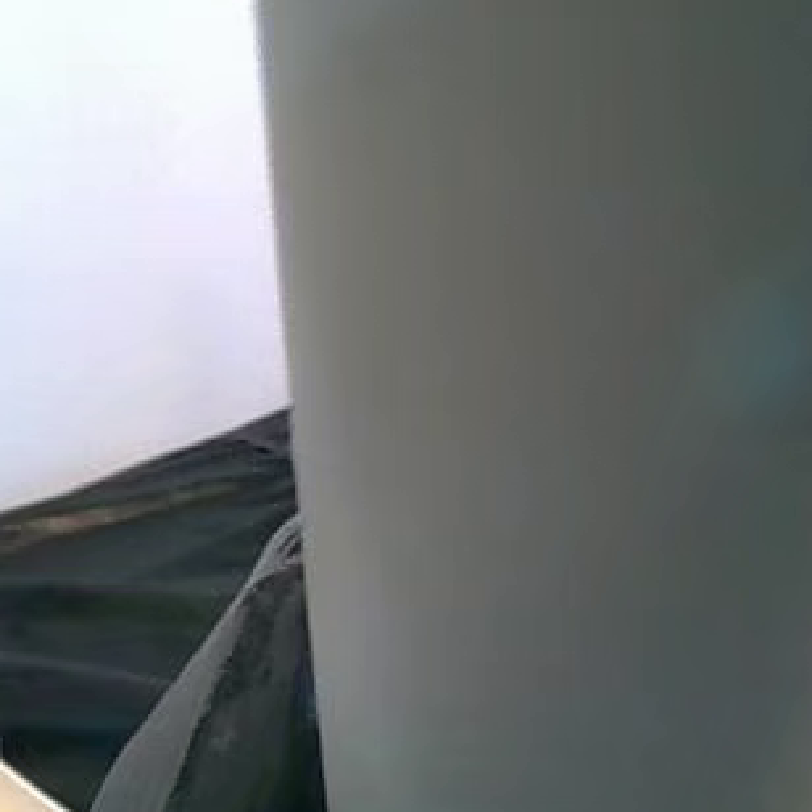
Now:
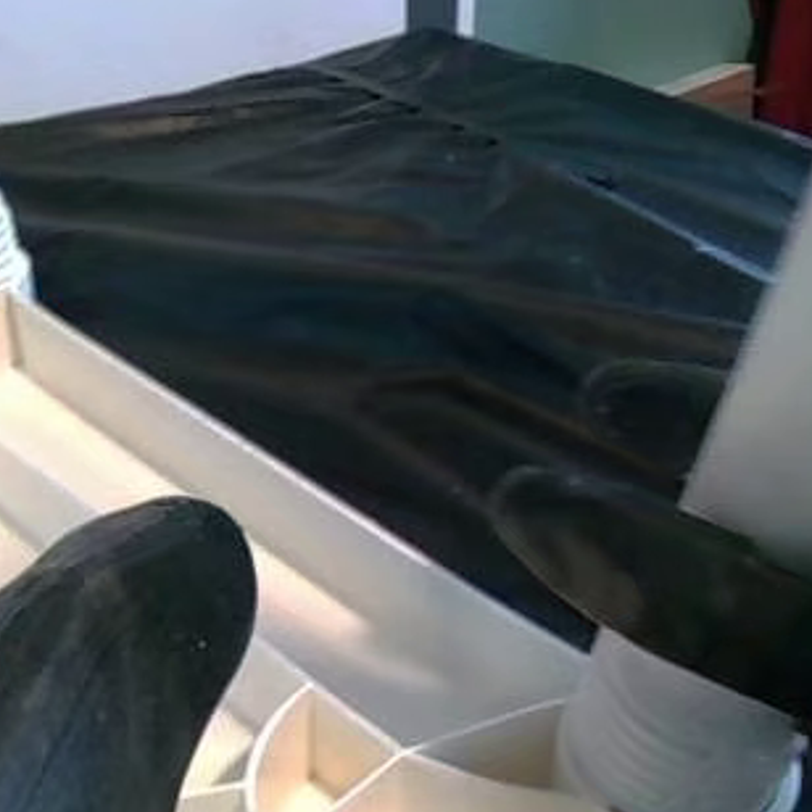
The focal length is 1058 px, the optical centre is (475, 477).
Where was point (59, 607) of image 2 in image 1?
on the gripper
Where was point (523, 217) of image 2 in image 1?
hidden
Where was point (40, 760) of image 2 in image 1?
on the gripper
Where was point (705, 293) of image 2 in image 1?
hidden
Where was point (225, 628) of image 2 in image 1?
on the gripper
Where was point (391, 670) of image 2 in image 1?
out of view
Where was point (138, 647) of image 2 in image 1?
on the gripper
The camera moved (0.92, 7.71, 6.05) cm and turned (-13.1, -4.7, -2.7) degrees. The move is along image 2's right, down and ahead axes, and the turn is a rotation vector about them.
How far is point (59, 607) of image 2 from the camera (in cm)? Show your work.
Same point in image 1: it moves with the camera, so can't triangulate
Estimated depth ~ 7.3 cm
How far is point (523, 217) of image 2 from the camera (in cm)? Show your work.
Same point in image 1: hidden, so can't triangulate
Estimated depth ~ 61.3 cm
